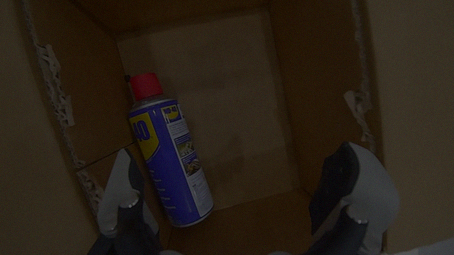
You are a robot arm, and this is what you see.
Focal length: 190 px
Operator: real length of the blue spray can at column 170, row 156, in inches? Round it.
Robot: 8 inches
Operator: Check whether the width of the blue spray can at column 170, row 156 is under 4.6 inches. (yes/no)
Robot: yes
